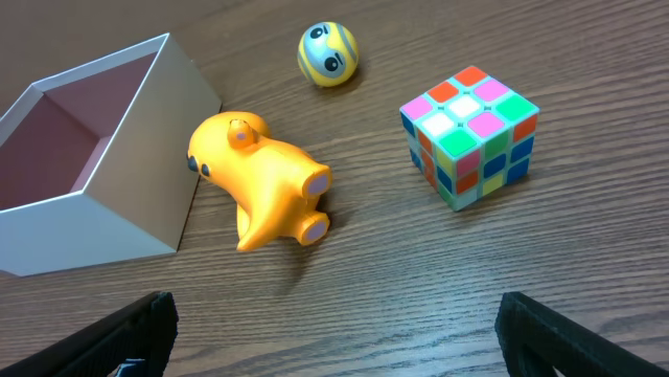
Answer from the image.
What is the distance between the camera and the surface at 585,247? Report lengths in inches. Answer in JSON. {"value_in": 7.2}
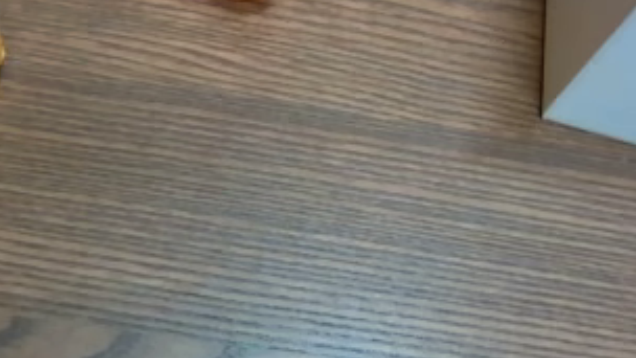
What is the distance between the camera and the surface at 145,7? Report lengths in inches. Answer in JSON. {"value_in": 10.0}
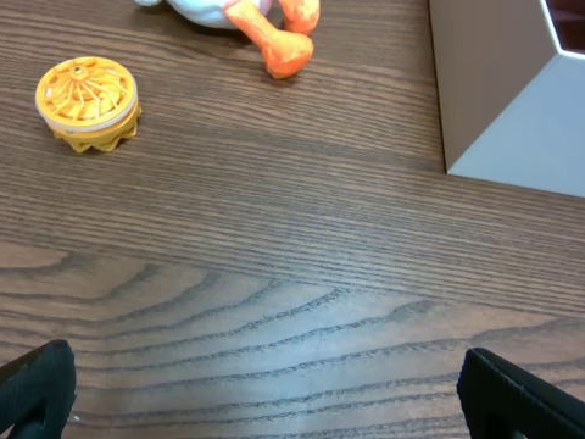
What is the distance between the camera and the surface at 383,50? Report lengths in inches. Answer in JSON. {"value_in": 11.4}
